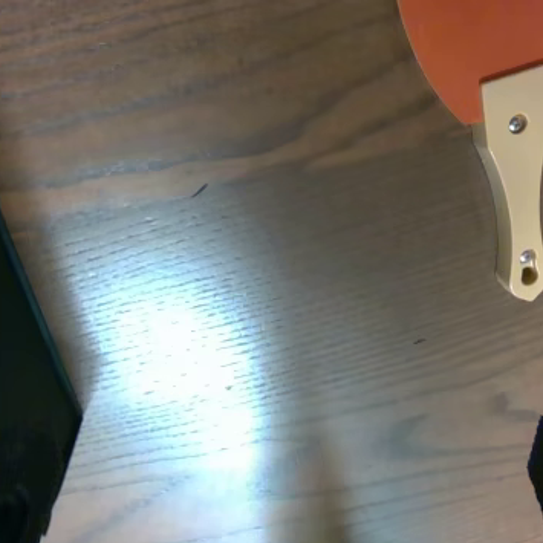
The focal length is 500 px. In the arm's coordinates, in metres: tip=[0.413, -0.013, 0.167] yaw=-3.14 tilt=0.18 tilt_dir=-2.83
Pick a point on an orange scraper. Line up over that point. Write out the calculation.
Orange scraper: at (497, 48)
Where the gripper would land: (235, 216)
Gap right in the picture ≈ 0.122 m
Gap up in the picture ≈ 0.081 m
Picture right, in the arm's axes = (cos(yaw), sin(yaw)) = (cos(-3.14), sin(-3.14)) = (-1.000, -0.002)
Picture up, in the arm's axes = (-sin(yaw), cos(yaw)) = (0.002, -1.000)
Move = gap right * picture right + gap up * picture up = 0.122 * (-1.000, -0.002) + 0.081 * (0.002, -1.000) = (-0.122, -0.081) m
New position = tip + move = (0.413, -0.013) + (-0.122, -0.081) = (0.291, -0.094) m
Distance to move = sqrt((-0.122)^2 + (-0.081)^2) = 0.146 m
Lined up before the move (within 0.02 m)? 0.146 >= 0.02, so no
